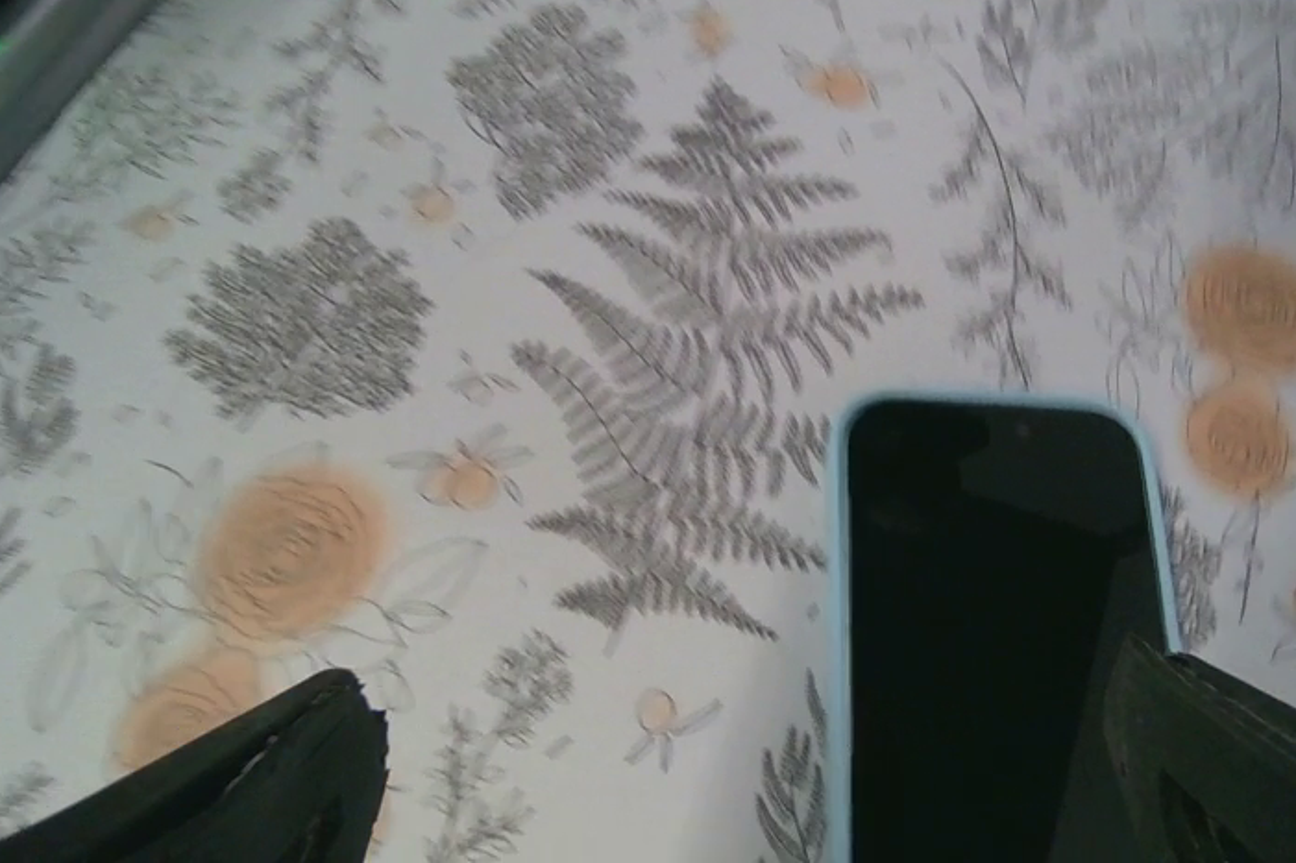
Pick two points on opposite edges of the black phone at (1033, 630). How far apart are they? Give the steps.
True span ~ 7.2 cm
Edges: (846, 629), (1174, 631)
Span in pixels = sqrt((1174 - 846)**2 + (631 - 629)**2) = 328 px
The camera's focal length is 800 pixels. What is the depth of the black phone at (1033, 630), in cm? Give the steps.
Depth = focal length * true span / span in pixels = 800 * 7.2 / 328 = 17.6 cm
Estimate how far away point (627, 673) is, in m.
0.174
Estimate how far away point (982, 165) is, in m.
0.226
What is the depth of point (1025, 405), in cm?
18.7
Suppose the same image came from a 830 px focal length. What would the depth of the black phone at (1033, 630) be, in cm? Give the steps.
Depth = focal length * true span / span in pixels = 830 * 7.2 / 328 = 18.2 cm
